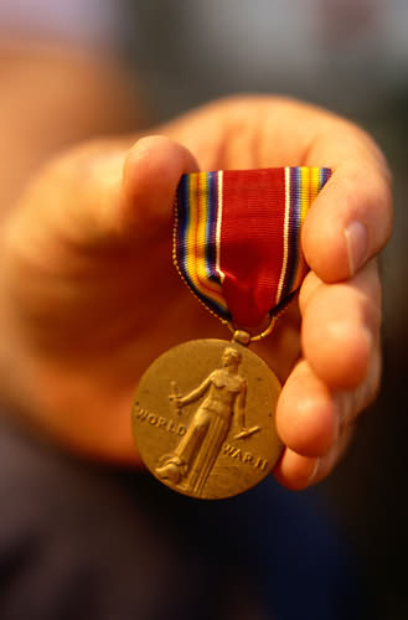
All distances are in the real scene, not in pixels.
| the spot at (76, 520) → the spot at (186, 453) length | 79 millimeters |
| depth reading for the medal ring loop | 225 millimeters |
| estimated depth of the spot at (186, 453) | 219 millimeters |
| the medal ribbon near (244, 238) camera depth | 221 millimeters |
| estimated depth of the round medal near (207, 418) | 216 millimeters |
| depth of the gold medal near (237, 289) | 224 millimeters |
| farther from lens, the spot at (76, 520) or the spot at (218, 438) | the spot at (76, 520) |
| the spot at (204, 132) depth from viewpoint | 278 millimeters |
